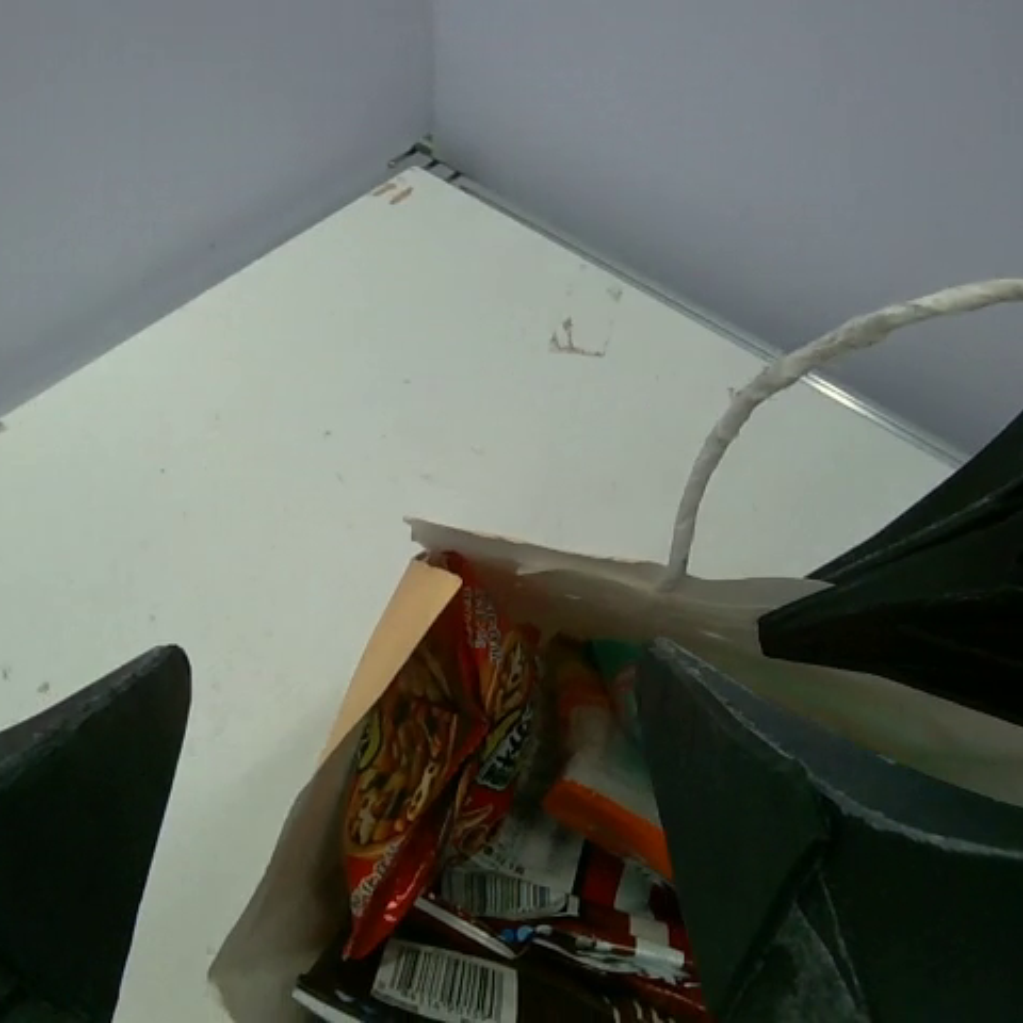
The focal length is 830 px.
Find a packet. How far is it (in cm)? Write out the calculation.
Position in the image: (448, 740)
Opposite edges: (357, 955), (500, 616)
Size in the image = sqrt((500 - 357)^2 + (955 - 616)^2) = 368 px
Actual size ≈ 10.1 cm
Depth = focal length * actual size / size in the image = 830 * 10.1 / 368 = 22.8 cm
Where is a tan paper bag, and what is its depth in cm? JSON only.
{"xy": [561, 591], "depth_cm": 23.5}
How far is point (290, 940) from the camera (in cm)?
21.6
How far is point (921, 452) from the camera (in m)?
0.601
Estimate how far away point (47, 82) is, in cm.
52.3
